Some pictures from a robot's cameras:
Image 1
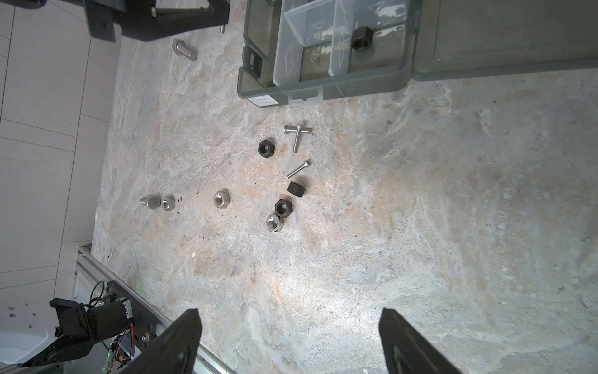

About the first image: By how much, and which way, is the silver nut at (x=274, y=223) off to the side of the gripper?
Left 1.7 cm

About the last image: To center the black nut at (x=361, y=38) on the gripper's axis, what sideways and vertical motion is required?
Right 8.3 cm, up 13.2 cm

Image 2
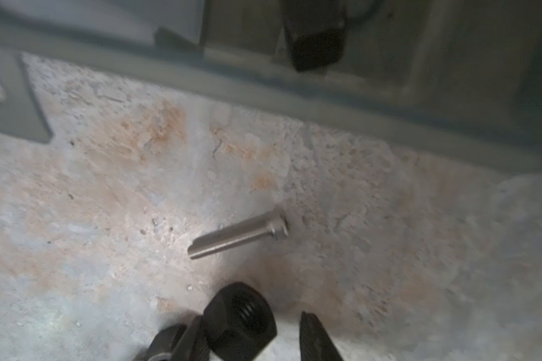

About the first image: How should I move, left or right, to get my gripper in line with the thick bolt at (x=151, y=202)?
Left

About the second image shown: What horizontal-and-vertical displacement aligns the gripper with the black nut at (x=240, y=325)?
Left 0.3 cm, up 0.9 cm

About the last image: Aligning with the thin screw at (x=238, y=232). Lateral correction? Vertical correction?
Left 0.4 cm, up 2.8 cm

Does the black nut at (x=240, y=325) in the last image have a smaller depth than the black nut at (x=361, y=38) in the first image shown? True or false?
True

